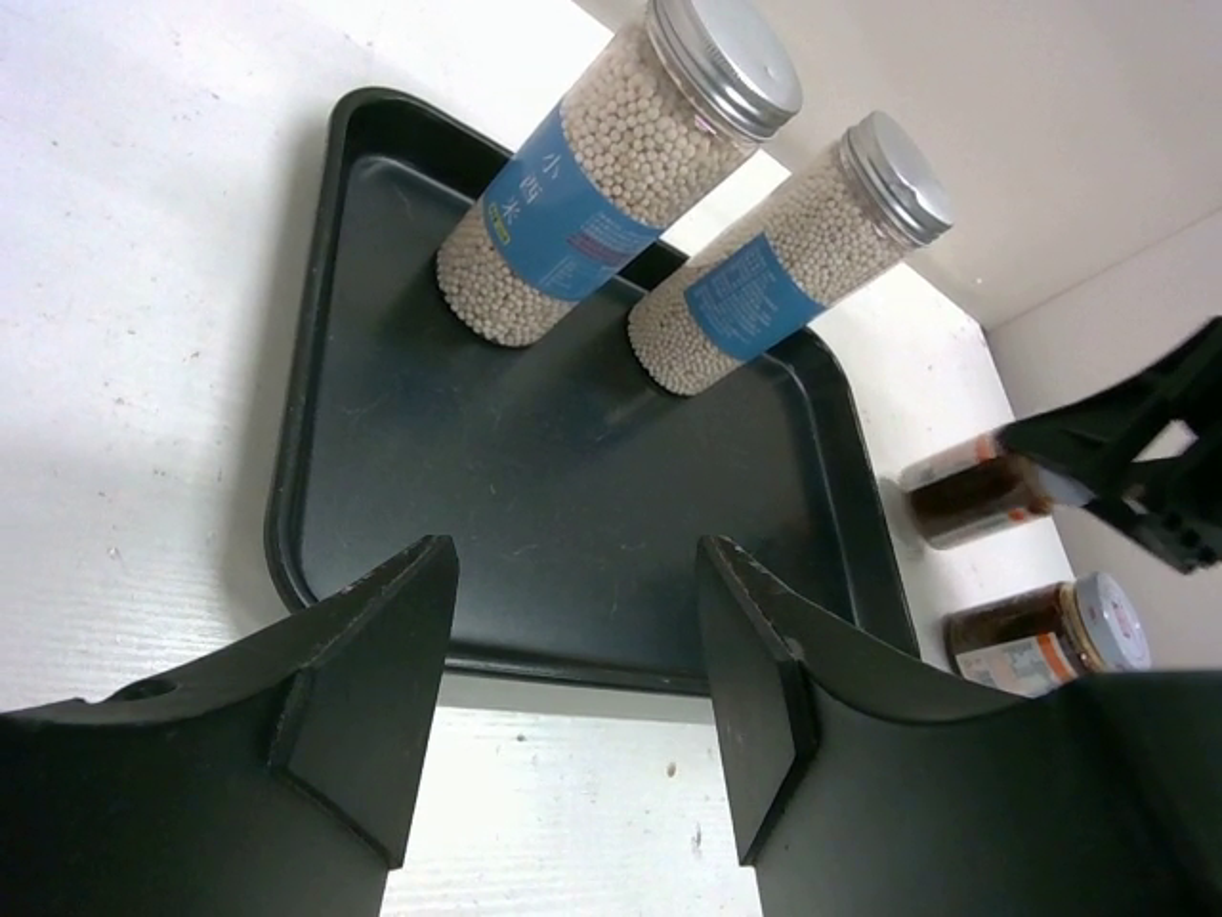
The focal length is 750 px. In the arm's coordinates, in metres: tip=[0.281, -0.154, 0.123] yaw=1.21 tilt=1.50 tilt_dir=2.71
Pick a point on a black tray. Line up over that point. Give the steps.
Black tray: at (575, 482)
Going straight down, the gripper lands at: (338, 686)
Error right in the picture ≈ 0.083 m
Error up in the picture ≈ 0.103 m
Picture right, in the arm's axes = (cos(yaw), sin(yaw)) = (cos(1.21), sin(1.21)) = (0.353, 0.936)
Picture up, in the arm's axes = (-sin(yaw), cos(yaw)) = (-0.936, 0.353)
Move = error right × picture right + error up × picture up = 0.083 × (0.353, 0.936) + 0.103 × (-0.936, 0.353) = (-0.067, 0.114) m
New position = tip + move = (0.281, -0.154) + (-0.067, 0.114) = (0.214, -0.040) m
Distance to move = √((-0.067)² + 0.114²) = 0.132 m
Already lined up (within 0.02 m)? 0.132 ≥ 0.02, so no
